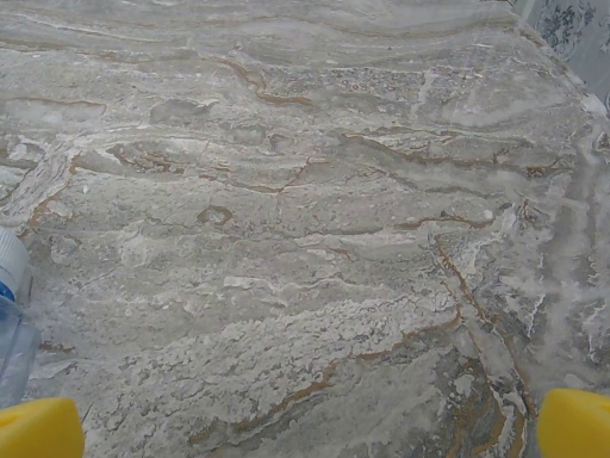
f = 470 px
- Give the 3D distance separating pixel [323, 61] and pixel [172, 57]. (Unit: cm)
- 9.2 centimetres
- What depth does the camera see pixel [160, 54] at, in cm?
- 28.4 centimetres
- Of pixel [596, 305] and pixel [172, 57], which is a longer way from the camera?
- Pixel [172, 57]
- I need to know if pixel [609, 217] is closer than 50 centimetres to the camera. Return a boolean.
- True
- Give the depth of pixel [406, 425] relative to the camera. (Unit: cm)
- 15.1 centimetres
